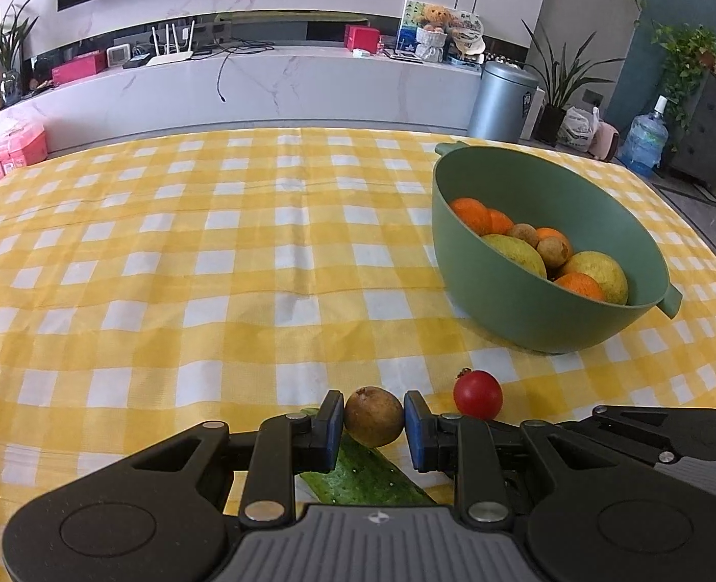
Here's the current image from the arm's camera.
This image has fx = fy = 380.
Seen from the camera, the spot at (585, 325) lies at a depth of 19.5 cm.
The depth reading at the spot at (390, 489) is 14.3 cm.
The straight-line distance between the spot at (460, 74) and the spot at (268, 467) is 184.1 cm.
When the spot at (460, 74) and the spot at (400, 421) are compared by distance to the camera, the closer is the spot at (400, 421).
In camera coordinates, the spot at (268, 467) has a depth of 7.6 cm.
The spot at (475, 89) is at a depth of 157.3 cm.
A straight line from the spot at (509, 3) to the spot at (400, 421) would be 218.2 cm long.
